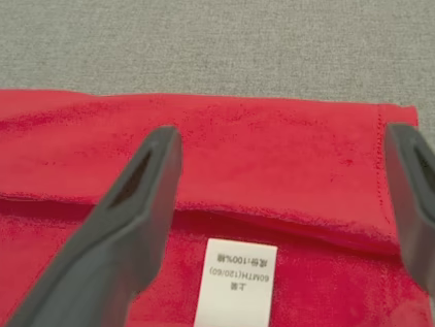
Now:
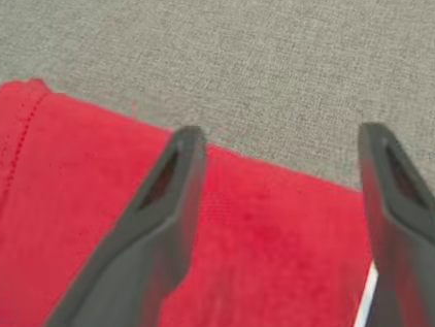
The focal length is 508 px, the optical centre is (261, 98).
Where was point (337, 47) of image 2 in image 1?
[114, 20]
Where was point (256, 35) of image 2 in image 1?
[54, 24]
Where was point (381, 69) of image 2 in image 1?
[145, 25]
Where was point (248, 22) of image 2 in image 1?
[49, 17]
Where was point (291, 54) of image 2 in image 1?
[80, 29]
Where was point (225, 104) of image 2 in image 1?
[28, 65]
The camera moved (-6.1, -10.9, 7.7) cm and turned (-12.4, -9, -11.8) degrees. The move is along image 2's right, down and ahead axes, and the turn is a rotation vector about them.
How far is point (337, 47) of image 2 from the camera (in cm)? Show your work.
In image 1: (114, 20)
Lens distortion: small
Corrected for the turn = (114, 20) rotated by (12.4, 9, 11.8) degrees = (222, -115)
Shift in y = -115 − 47 = -162 px
Pixels from centre = -115 − 98 = -213 px
Depth = (focal length × move down − pixels from centre × move ahead) / shift = (508 × (-10.9) − (-213) × 7.7) / (-162) = (-5537.2 − (-1640.1)) / (-162) = -3897.1 / (-162) = 24.1 cm
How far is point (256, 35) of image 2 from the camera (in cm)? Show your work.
In image 1: (54, 24)
Lens distortion: small
Corrected for the turn = (54, 24) rotated by (12.4, 9, 11.8) degrees = (163, -121)
Shift in y = -121 − 35 = -156 px
Pixels from centre = -121 − 98 = -219 px
Depth = (focal length × move down − pixels from centre × move ahead) / shift = (508 × (-10.9) − (-219) × 7.7) / (-156) = (-5537.2 − (-1686.3)) / (-156) = -3850.9 / (-156) = 24.7 cm
